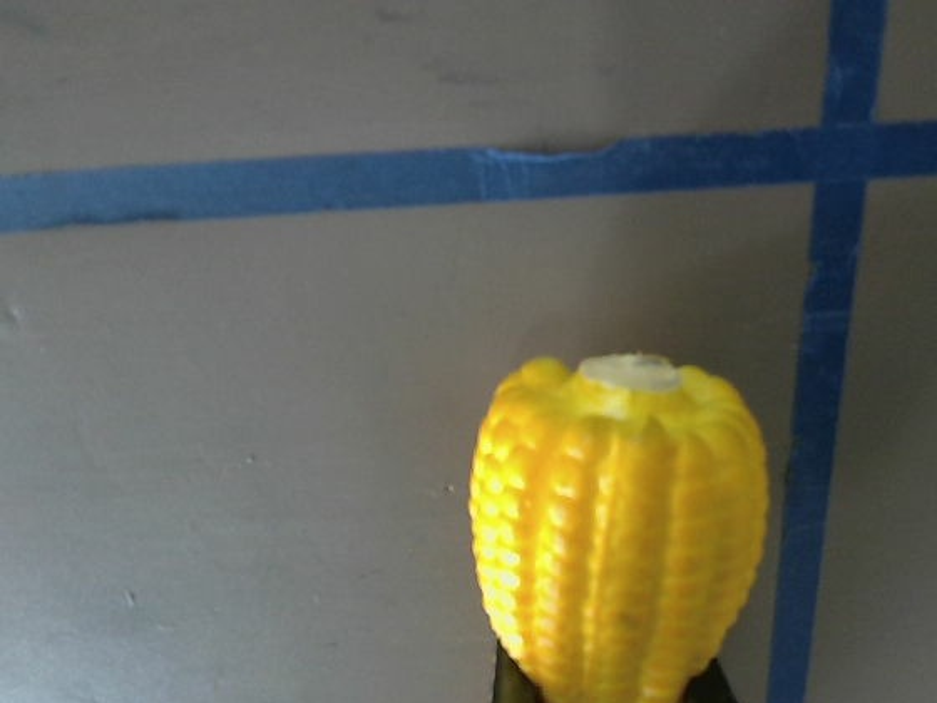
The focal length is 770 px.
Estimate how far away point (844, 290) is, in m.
0.15
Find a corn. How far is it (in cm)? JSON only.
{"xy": [619, 497], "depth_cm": 11.7}
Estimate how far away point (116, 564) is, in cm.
16.9
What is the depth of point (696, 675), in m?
0.14
